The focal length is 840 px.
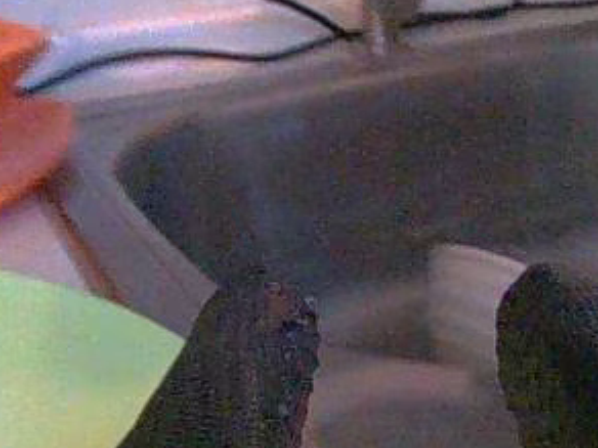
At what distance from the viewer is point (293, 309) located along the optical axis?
0.095 m

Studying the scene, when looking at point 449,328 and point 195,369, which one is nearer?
point 195,369

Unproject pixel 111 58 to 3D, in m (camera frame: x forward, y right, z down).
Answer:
(0.546, -0.121, -0.107)

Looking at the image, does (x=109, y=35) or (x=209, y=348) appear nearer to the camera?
(x=209, y=348)

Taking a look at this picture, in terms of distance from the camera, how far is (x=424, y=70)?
554 mm

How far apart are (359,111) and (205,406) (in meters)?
0.473

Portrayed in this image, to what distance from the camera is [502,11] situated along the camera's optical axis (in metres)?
0.663

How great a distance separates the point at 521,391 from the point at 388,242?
1.550 ft

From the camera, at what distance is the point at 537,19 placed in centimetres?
65.0

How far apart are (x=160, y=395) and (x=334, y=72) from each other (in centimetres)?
48.3

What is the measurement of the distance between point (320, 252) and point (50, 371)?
352 millimetres

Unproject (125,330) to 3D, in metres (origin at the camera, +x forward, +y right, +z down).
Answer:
(0.203, -0.042, 0.026)

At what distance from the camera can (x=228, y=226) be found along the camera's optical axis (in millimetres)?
496

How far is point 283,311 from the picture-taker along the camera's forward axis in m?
0.093

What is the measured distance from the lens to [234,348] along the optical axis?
0.270ft

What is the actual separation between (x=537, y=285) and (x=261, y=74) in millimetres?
466

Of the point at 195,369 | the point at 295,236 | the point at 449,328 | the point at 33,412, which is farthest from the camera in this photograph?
the point at 295,236

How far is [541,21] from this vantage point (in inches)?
25.37

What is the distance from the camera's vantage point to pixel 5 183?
339mm

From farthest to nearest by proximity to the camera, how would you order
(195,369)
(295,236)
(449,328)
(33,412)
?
(295,236) > (449,328) > (33,412) > (195,369)

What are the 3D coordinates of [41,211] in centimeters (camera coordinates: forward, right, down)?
(33.8, -10.3, -0.5)

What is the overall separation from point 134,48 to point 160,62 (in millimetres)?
19
